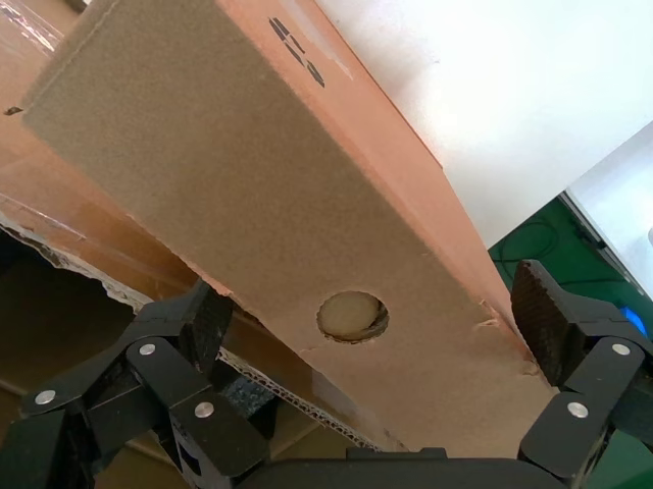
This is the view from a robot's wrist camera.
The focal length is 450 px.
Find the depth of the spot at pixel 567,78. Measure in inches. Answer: around 13 inches
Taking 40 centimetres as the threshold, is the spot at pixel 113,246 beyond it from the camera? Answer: no
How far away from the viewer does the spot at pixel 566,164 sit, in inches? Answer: around 14 inches
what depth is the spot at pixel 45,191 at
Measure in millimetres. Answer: around 172 millimetres
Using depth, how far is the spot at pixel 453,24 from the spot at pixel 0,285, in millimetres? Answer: around 446 millimetres
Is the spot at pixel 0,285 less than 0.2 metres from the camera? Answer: no
